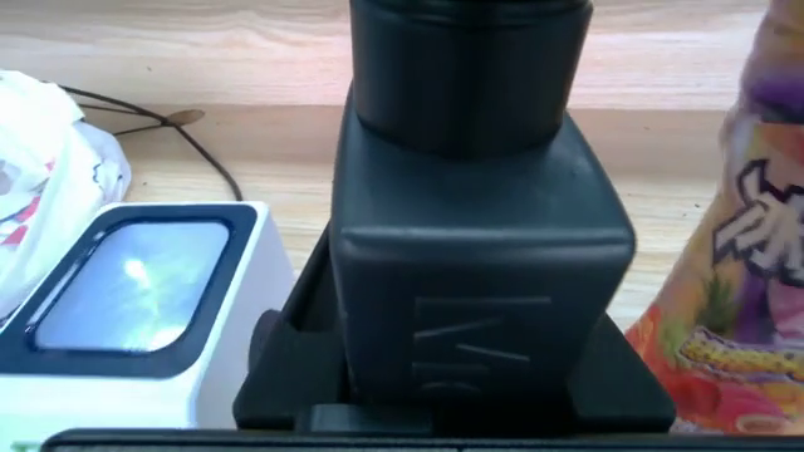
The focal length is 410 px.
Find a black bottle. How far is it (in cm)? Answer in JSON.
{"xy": [481, 232], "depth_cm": 4.9}
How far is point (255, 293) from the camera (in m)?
0.19
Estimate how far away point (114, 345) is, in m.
0.15
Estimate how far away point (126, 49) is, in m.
0.48
